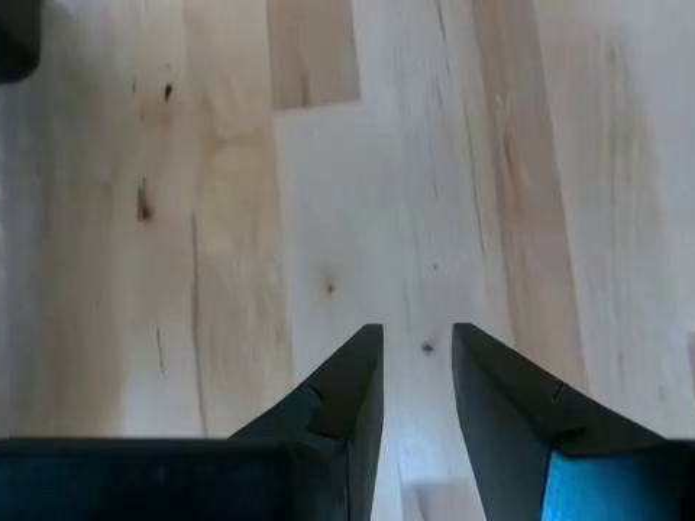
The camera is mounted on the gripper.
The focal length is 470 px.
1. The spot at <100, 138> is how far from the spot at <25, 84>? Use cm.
5.5 cm
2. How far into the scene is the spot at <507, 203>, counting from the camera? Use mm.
209 mm
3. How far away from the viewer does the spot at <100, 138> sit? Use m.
0.248 m
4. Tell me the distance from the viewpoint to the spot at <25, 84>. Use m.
0.259 m
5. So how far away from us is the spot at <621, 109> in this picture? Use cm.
20.4 cm
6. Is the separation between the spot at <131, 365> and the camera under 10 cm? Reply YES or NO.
NO
